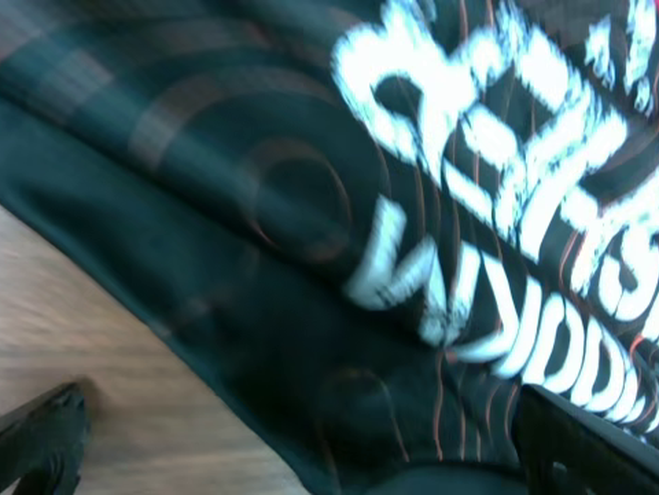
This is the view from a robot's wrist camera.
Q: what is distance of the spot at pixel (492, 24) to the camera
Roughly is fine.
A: 0.13 m
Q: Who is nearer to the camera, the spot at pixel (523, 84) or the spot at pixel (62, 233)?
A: the spot at pixel (62, 233)
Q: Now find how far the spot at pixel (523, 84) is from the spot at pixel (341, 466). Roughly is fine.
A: 0.13 m
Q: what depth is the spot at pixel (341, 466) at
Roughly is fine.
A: 0.13 m
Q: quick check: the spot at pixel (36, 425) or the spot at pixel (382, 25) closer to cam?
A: the spot at pixel (36, 425)
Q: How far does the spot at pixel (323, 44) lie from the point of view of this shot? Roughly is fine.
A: 0.11 m
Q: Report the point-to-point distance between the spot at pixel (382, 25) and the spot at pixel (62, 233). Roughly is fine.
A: 0.09 m
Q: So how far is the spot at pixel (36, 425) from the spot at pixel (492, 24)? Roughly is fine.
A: 0.15 m
